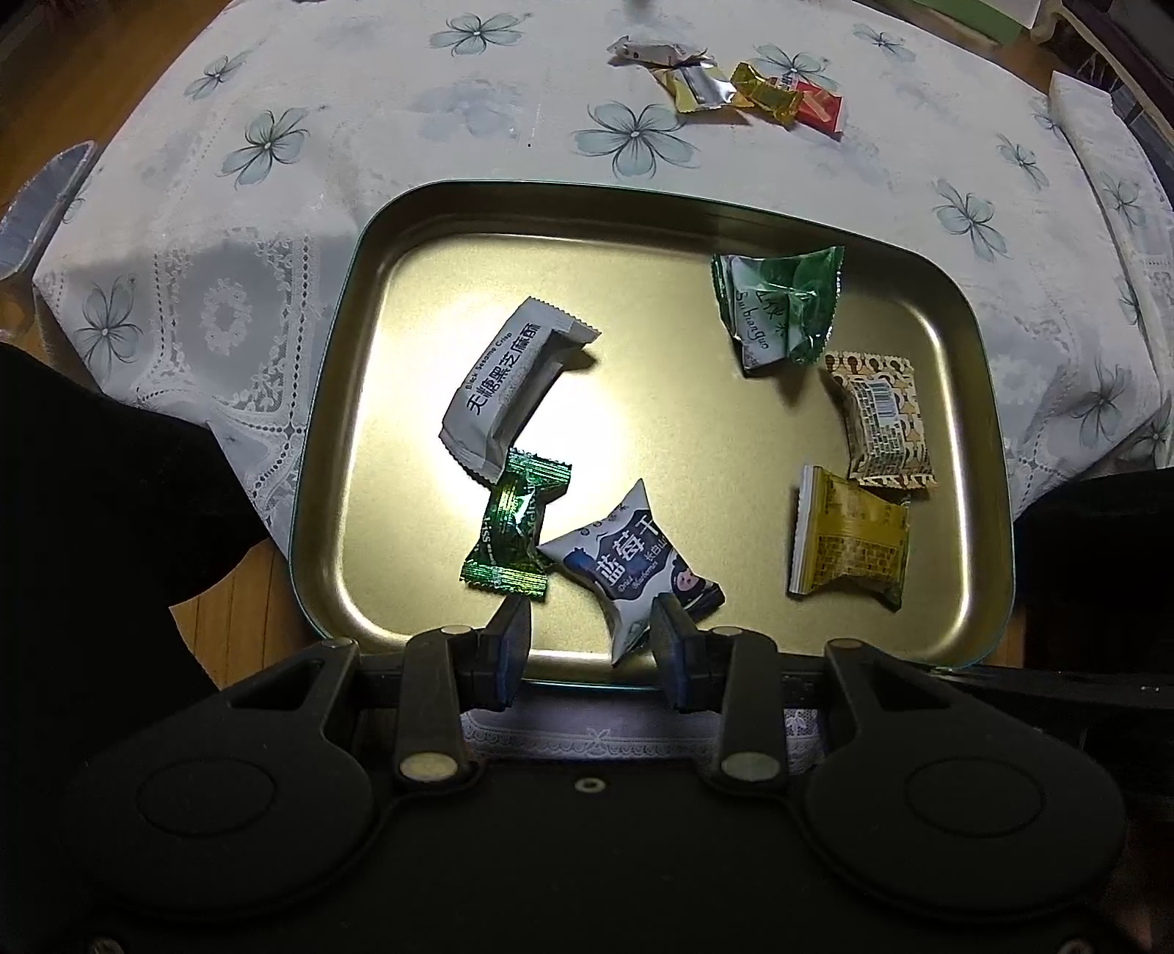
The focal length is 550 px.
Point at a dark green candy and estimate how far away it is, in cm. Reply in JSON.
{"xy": [509, 531], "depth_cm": 20.5}
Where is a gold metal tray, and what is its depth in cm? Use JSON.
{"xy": [366, 410], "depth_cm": 22.6}
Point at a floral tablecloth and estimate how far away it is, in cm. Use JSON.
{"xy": [293, 147], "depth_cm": 27.2}
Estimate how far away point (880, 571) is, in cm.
20.2
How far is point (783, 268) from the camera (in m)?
0.231
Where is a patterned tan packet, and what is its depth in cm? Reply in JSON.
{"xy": [880, 418], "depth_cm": 22.4}
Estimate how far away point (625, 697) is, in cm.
20.8
